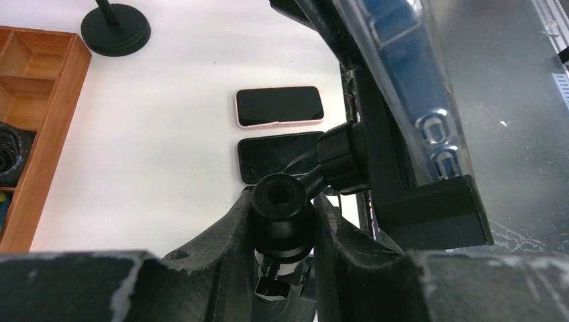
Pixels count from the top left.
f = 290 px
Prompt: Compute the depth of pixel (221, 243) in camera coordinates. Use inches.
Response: It's 3.3 in away.

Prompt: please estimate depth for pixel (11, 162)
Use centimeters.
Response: I'd estimate 37.8 cm.

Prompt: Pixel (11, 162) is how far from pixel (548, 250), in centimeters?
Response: About 80.5 cm apart.

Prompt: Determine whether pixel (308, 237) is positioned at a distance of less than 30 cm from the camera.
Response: Yes.

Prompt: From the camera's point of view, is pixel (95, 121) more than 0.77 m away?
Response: No.

